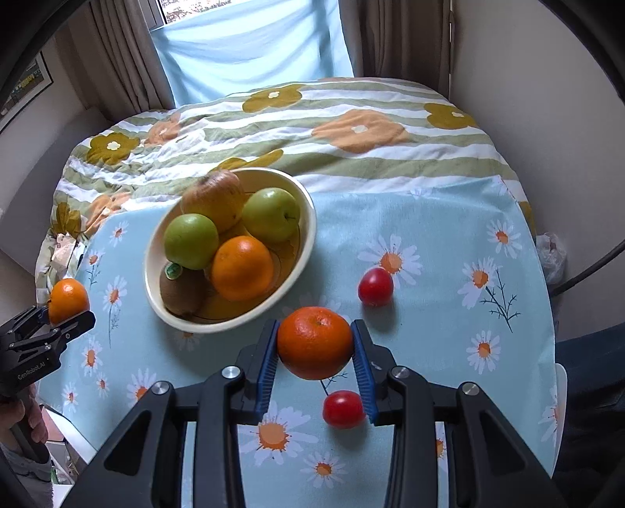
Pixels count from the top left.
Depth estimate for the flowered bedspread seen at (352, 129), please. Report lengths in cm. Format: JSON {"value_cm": 63.6}
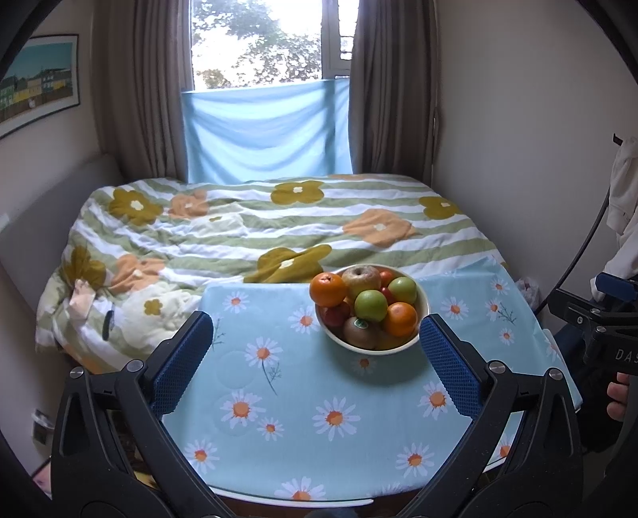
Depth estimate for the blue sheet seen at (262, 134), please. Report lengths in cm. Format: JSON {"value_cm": 146.1}
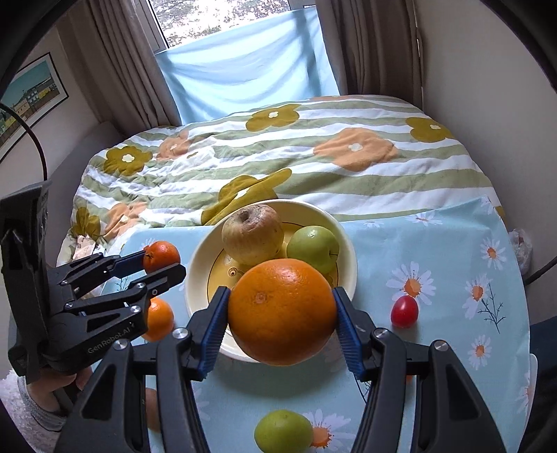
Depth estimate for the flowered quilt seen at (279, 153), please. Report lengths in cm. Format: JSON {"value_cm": 72.8}
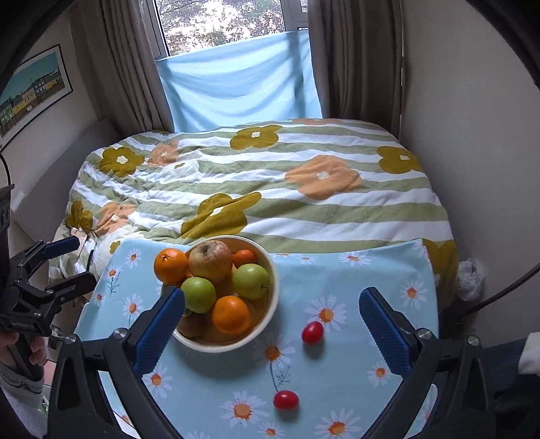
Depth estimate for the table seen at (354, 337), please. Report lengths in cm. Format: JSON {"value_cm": 25.5}
